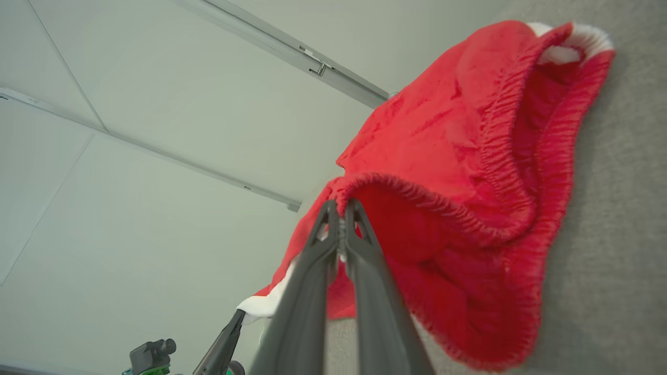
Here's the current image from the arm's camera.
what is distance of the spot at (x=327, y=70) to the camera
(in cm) 62.2 cm
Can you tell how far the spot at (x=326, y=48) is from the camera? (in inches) 22.9 in
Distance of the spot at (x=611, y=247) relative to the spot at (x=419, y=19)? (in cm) 52.7 cm
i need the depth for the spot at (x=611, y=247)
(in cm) 8.2 cm
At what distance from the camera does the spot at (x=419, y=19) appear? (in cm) 48.1 cm
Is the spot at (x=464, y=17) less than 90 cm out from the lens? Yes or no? Yes
